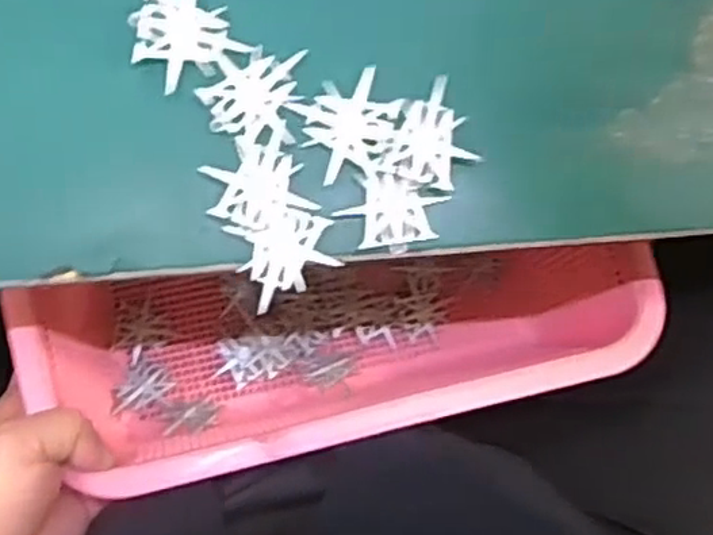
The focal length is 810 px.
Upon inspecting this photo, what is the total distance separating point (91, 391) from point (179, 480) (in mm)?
80

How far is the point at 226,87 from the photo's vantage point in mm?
298

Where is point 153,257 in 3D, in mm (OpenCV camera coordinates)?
(-75, -3, 294)

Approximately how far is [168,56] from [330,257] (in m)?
0.09

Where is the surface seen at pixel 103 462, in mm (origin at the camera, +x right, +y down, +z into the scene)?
(-110, 85, 333)

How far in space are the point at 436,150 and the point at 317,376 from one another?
165 millimetres

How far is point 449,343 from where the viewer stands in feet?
1.55

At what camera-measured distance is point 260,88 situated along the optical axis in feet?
0.99

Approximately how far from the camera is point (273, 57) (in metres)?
0.30

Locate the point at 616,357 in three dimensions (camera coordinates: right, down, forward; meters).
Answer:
(0.123, 0.045, 0.397)

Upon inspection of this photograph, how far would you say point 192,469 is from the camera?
1.128 feet

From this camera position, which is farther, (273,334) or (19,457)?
(273,334)

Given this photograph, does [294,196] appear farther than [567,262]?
No

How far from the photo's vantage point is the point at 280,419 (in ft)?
1.36

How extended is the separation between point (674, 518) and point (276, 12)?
328 millimetres

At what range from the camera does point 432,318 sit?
0.46 m

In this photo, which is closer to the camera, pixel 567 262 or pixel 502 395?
pixel 502 395

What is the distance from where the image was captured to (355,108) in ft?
1.00

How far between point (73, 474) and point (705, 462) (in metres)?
0.34

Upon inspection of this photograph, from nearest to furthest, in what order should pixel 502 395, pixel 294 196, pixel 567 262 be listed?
pixel 294 196 → pixel 502 395 → pixel 567 262

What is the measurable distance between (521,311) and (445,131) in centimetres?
16.6

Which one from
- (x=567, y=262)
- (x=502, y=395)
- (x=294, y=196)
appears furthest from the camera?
(x=567, y=262)

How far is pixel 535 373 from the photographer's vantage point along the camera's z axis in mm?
392
